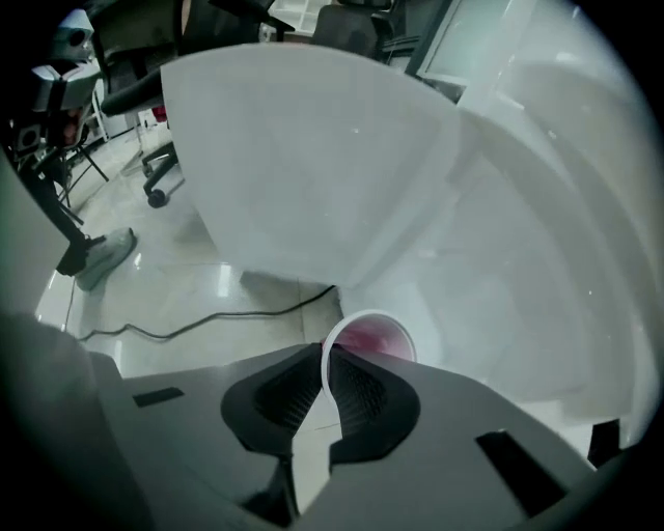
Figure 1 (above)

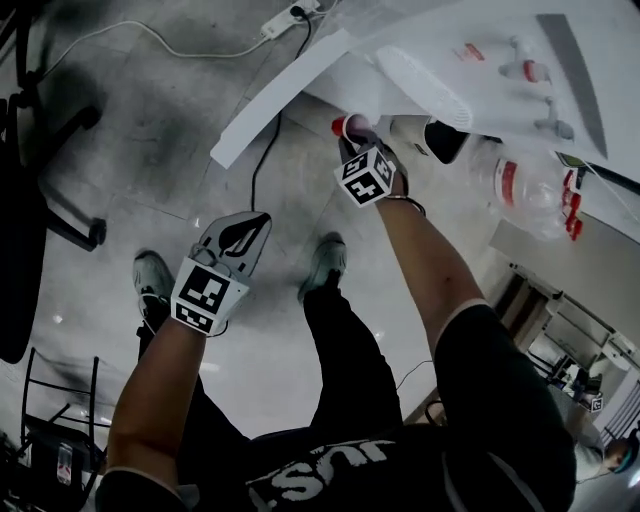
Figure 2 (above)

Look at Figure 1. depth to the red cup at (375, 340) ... 12.3 centimeters
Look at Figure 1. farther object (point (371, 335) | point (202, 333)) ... Point (202, 333)
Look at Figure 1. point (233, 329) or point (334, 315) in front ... Point (233, 329)
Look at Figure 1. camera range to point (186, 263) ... 32.1 centimeters
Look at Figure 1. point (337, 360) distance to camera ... 8.9 centimeters
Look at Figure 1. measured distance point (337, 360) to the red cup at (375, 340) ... 4.8 centimeters
